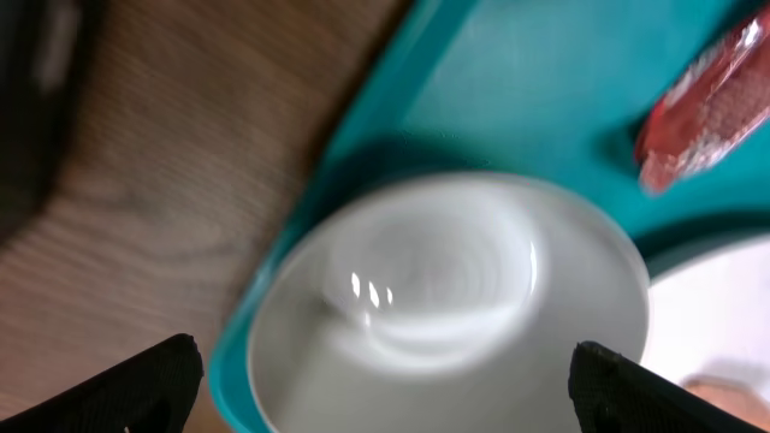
Question: How far is the fingertip position from the small white bowl seen at (445,289), in cm? Round it.
Answer: 7 centimetres

Question: What movement along the gripper's own three axes takes its tips to the red sachet seen at (712,108), in cm? Round it.
Answer: 11 centimetres to the right / 5 centimetres up / 6 centimetres forward

